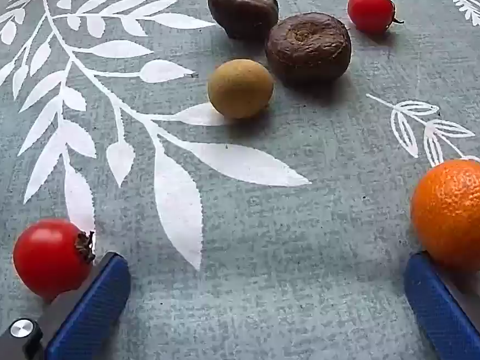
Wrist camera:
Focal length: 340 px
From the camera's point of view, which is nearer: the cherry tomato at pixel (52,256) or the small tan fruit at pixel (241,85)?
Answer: The cherry tomato
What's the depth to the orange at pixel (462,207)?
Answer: 0.088 m
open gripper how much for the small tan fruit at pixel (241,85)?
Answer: 0.027 m
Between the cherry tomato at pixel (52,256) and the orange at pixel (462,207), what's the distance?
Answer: 0.129 m
